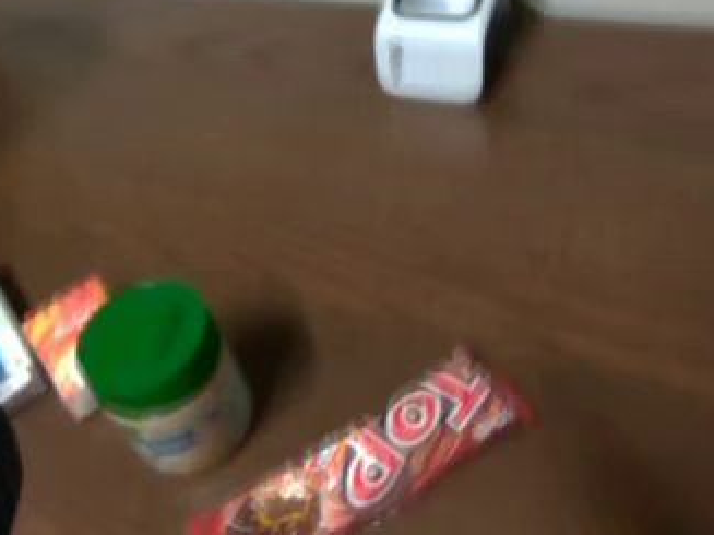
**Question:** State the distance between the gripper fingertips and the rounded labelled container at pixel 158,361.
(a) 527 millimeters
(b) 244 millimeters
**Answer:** (b) 244 millimeters

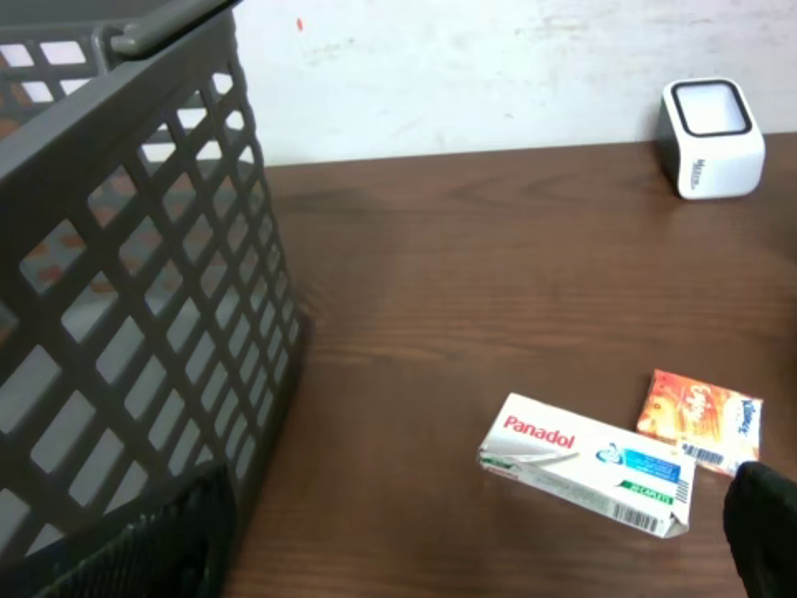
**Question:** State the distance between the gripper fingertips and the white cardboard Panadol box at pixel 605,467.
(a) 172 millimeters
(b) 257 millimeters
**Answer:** (b) 257 millimeters

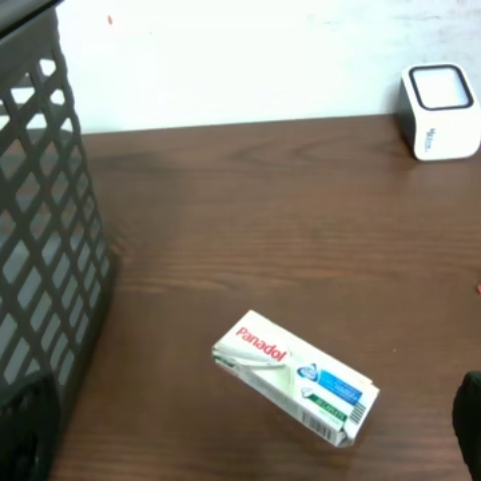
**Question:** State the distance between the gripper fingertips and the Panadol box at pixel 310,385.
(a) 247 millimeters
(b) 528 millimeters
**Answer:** (a) 247 millimeters

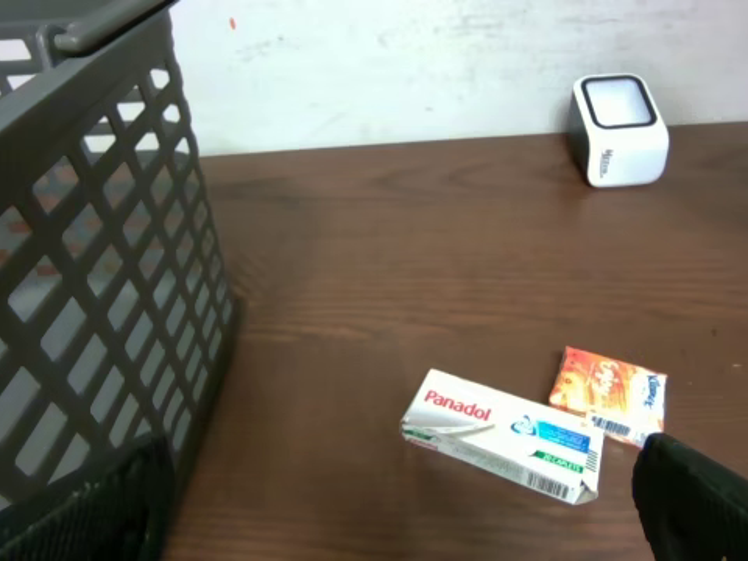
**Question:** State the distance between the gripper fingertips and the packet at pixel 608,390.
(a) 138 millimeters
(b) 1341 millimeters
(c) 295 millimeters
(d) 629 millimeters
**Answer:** (c) 295 millimeters

